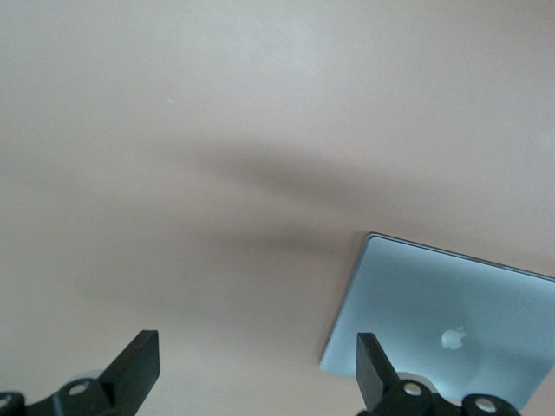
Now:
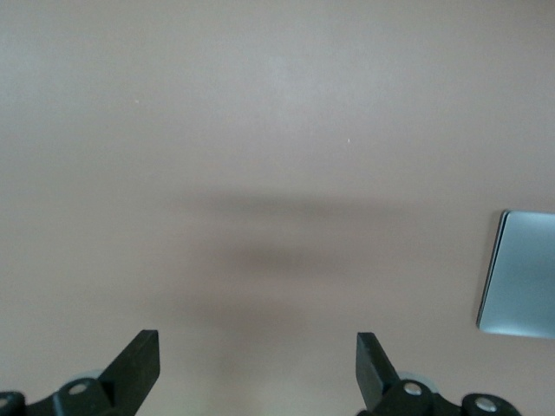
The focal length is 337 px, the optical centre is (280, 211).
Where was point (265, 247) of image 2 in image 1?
[52, 227]
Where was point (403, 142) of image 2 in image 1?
[245, 116]
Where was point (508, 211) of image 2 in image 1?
[373, 235]
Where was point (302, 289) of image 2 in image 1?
[101, 288]
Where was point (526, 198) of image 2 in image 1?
[397, 221]
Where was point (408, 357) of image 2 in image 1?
[232, 386]
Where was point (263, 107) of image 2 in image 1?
[44, 23]
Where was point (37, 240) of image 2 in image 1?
out of view
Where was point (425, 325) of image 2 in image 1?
[255, 353]
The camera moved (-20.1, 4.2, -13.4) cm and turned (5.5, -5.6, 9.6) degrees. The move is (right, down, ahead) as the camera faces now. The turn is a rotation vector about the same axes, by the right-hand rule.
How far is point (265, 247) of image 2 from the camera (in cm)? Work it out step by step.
Match in image 1: (52, 227)
Lens distortion: small
Corrected for the turn = (52, 227) rotated by (-5.5, 5.6, -9.6) degrees = (102, 291)
Disparity in x = 102 - 265 = -163 px
Pixels from centre = 102 - 280 = -178 px
Depth = (focal length * move right - pixels from centre * move ahead) / disparity = (337 * (-20.1) - (-178) * (-13.4)) / (-163) = (-6773.7 - 2385.2) / (-163) = -9158.9 / (-163) = 56.2 cm
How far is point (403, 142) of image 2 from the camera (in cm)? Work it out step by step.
Match in image 1: (245, 116)
Lens distortion: small
Corrected for the turn = (245, 116) rotated by (-5.5, 5.6, -9.6) degrees = (266, 155)
Disparity in x = 266 - 403 = -137 px
Pixels from centre = 266 - 280 = -14 px
Depth = (focal length * move right - pixels from centre * move ahead) / disparity = (337 * (-20.1) - (-14) * (-13.4)) / (-137) = (-6773.7 - 187.6) / (-137) = -6961.3 / (-137) = 50.8 cm
